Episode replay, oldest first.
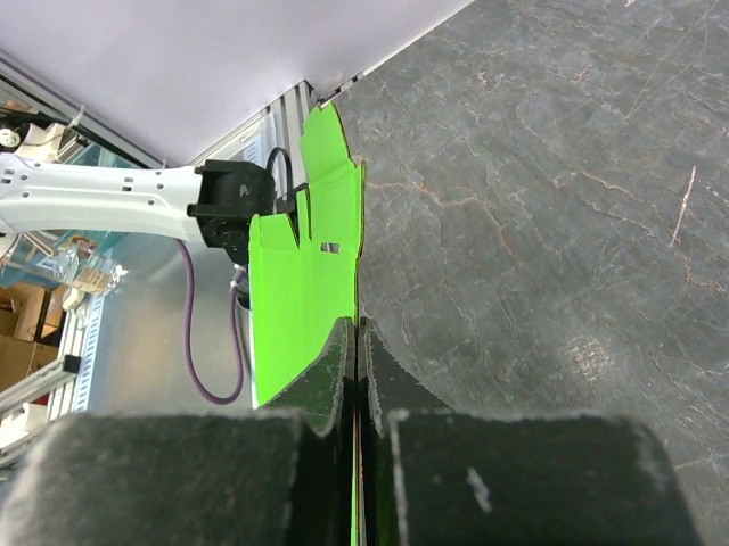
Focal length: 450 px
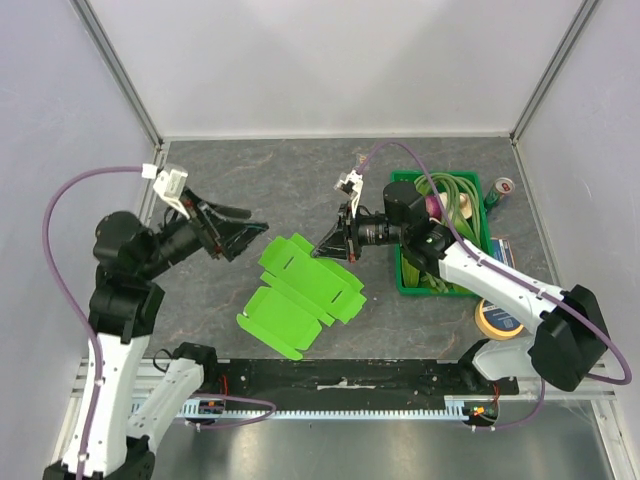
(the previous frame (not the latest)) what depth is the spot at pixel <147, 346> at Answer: Close to 64.3 cm.
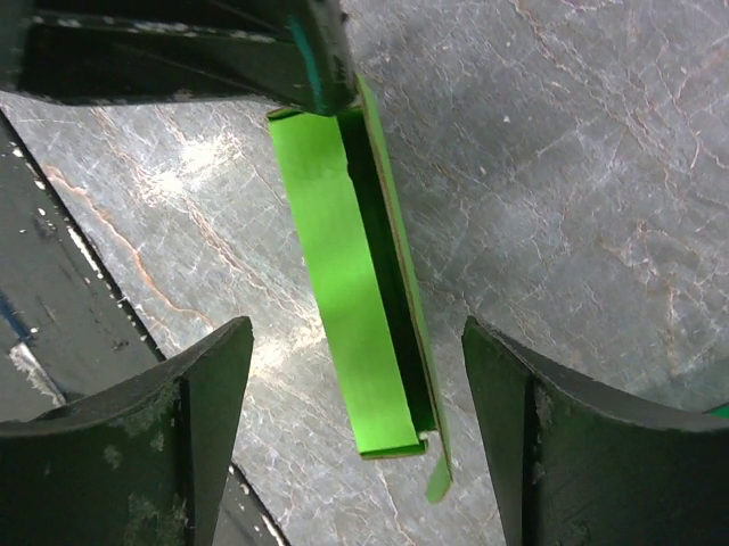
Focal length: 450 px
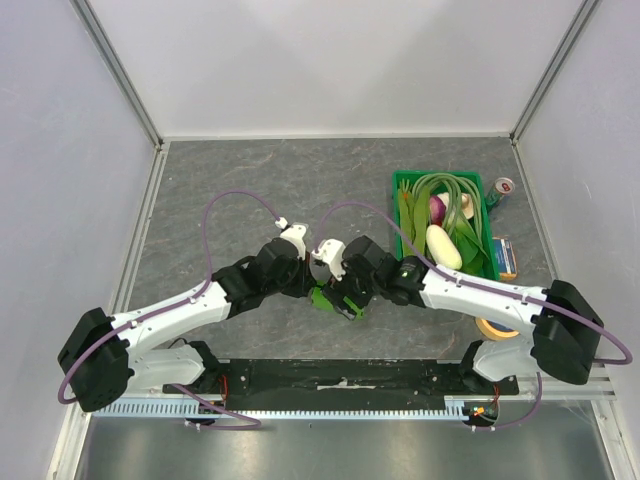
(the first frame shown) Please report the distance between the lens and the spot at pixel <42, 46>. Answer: It's roughly 58.9 cm from the lens.
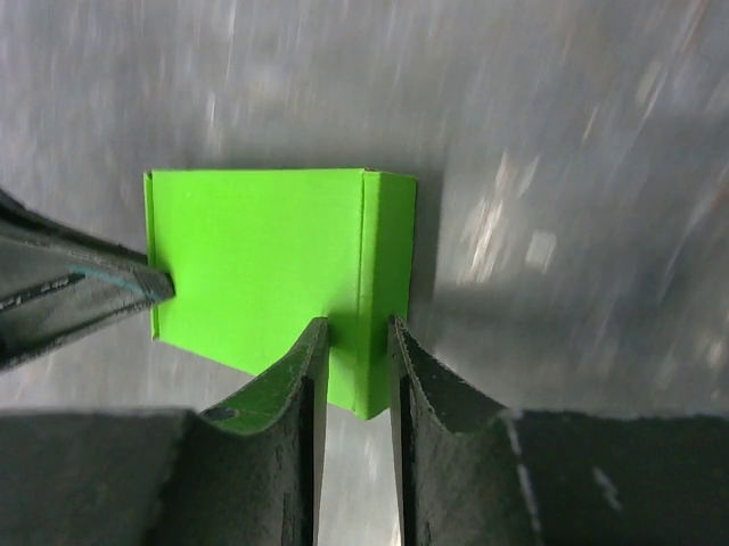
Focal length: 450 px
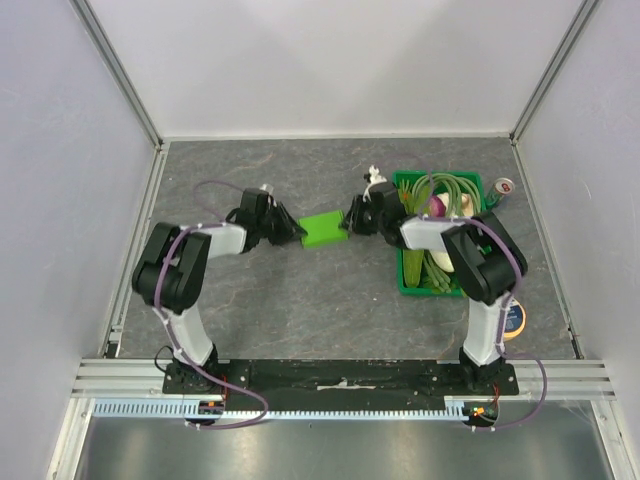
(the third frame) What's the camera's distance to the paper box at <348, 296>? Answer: It's 15.1 cm away.
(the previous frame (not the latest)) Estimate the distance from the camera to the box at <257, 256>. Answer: Maybe 16.6 cm.
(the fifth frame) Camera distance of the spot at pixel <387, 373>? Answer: Maybe 14.8 cm.
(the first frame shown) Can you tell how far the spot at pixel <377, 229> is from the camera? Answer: Close to 49.2 cm.
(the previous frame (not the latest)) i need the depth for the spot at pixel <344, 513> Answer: I'd say 19.1 cm.
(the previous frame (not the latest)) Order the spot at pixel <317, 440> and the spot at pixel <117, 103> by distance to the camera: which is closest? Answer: The closer one is the spot at pixel <317, 440>.
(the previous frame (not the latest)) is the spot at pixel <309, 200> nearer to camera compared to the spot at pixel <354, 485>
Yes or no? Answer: Yes
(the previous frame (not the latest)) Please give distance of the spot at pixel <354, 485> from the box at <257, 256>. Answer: The distance is about 10.3 cm.
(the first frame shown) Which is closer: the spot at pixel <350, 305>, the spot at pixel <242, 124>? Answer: It's the spot at pixel <350, 305>.
